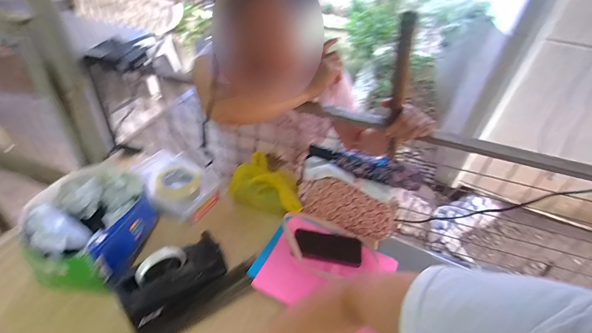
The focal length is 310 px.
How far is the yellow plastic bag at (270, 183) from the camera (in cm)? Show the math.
Edges: (229, 185), (297, 185)
True size ~ 18.6 cm
Apparent size = 297 - 229 = 68 px
Distance = focal length * true size / apparent size = 310 * 18.6 / 68 = 84.8 cm
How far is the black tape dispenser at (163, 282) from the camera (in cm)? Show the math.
Edges: (122, 308), (219, 244)
True size ~ 22.7 cm
Apparent size = sqrt((219 - 122)**2 + (308 - 244)**2) = 116 px
Distance = focal length * true size / apparent size = 310 * 22.7 / 116 = 60.7 cm
